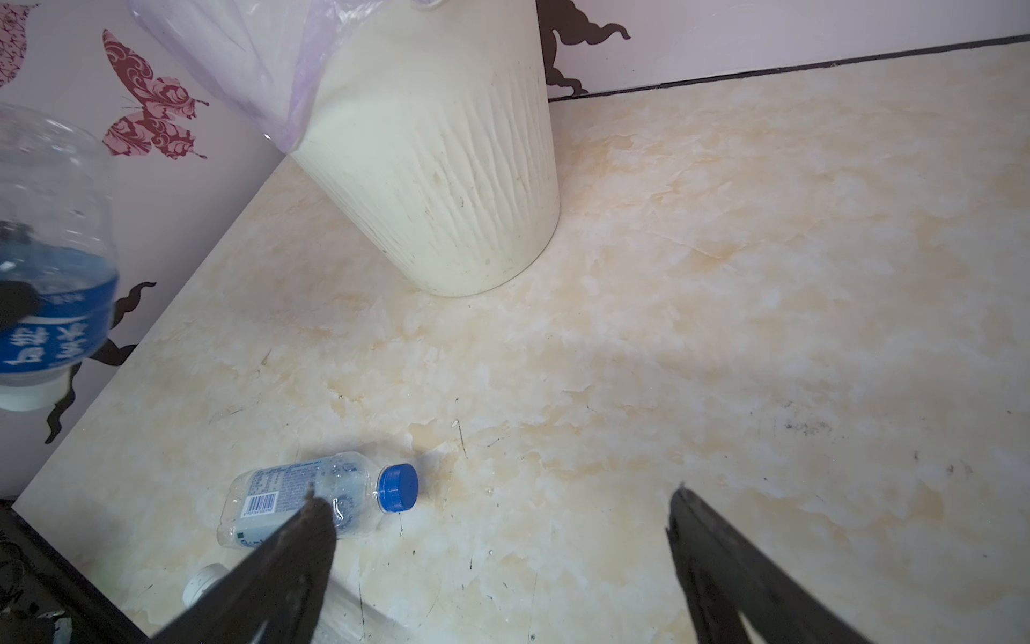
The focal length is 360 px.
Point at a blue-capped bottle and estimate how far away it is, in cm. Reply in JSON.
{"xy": [355, 484], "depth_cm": 30.0}
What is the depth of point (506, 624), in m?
0.25
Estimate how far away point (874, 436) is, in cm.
23.8
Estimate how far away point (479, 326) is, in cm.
38.0
